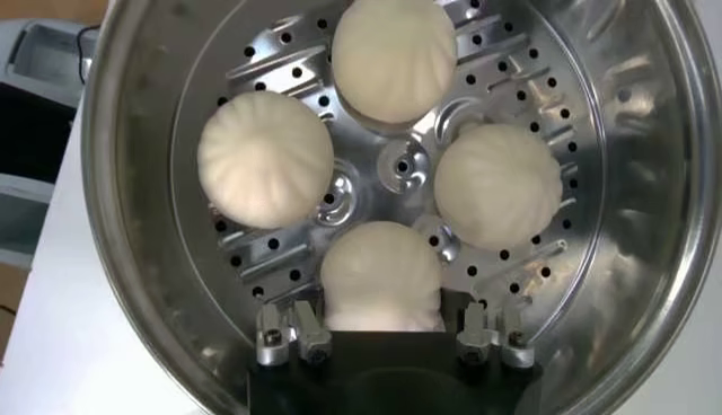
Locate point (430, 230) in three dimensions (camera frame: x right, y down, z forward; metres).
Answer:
(0.043, 0.012, 0.246)

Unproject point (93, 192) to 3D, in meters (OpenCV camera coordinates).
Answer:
(-0.112, -0.008, 0.152)

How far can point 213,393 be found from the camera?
15.9 cm

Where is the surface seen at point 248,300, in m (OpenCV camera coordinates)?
(-0.071, 0.054, 0.227)

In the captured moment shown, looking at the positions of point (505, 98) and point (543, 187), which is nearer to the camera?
point (543, 187)

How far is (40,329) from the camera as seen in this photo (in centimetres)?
35.0

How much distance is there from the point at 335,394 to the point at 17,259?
3.499ft

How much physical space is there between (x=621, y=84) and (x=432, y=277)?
16.2 cm

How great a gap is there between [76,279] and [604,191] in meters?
0.455

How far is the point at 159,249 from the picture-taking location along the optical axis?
0.184 meters

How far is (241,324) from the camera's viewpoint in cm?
21.9

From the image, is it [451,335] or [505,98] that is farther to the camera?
[505,98]

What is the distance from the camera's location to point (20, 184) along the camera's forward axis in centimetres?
80.2

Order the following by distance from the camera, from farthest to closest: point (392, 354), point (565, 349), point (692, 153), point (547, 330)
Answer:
1. point (547, 330)
2. point (565, 349)
3. point (692, 153)
4. point (392, 354)

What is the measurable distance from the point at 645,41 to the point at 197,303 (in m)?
0.275

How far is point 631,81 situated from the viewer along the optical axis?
215mm

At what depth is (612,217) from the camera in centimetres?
23.9

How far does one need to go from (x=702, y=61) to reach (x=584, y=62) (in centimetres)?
6.5

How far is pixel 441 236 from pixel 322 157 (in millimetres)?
96

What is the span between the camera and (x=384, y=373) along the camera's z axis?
0.453 feet

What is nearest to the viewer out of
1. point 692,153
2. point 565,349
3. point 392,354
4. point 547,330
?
point 392,354

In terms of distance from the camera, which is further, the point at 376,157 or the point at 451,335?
the point at 376,157

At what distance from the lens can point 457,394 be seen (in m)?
0.128
